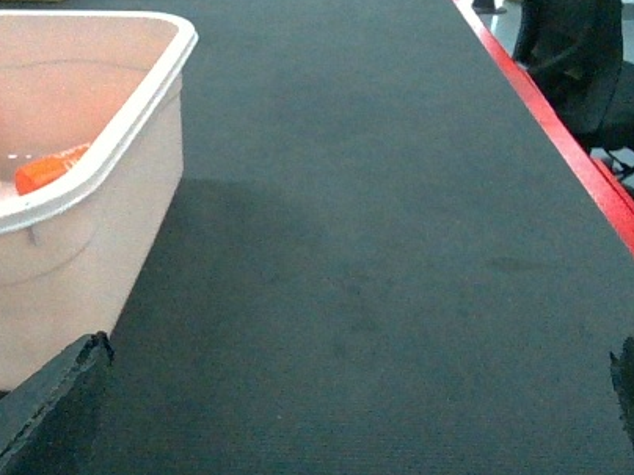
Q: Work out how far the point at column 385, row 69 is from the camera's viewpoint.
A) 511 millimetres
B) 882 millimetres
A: B
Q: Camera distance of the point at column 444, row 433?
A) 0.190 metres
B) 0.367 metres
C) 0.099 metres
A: B
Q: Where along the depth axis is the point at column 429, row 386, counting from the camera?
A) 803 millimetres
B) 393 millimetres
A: B
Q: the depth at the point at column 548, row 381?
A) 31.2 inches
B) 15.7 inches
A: B
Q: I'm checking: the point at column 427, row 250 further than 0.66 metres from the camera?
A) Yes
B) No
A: B
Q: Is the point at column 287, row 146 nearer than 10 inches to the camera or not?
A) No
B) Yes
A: A
